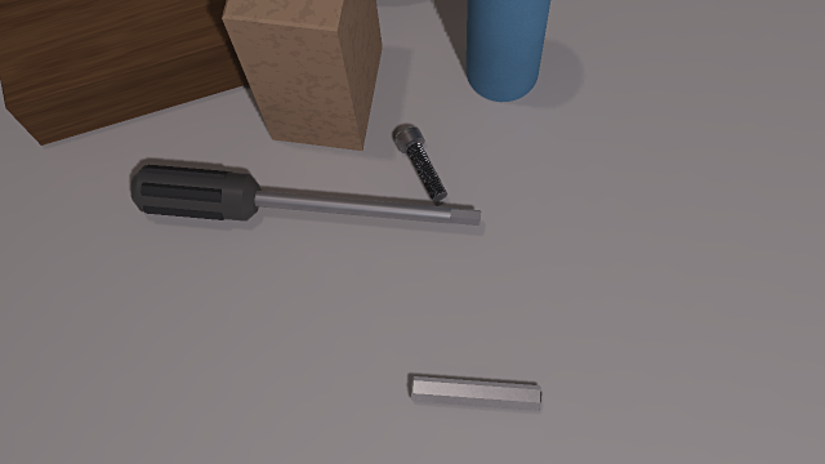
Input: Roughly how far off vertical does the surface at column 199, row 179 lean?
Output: About 84°.
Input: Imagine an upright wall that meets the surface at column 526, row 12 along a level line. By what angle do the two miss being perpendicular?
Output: About 90°.
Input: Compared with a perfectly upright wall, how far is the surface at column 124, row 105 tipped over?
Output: About 0°.
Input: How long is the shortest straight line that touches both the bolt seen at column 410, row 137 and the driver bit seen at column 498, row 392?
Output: About 60 millimetres.
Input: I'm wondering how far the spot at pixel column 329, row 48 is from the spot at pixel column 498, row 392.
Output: About 118 millimetres.
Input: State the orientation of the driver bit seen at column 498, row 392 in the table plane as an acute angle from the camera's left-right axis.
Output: About 5°.
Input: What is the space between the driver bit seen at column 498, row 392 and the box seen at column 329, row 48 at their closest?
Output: About 82 millimetres.
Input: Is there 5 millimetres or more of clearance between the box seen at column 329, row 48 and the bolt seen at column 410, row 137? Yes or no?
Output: Yes.
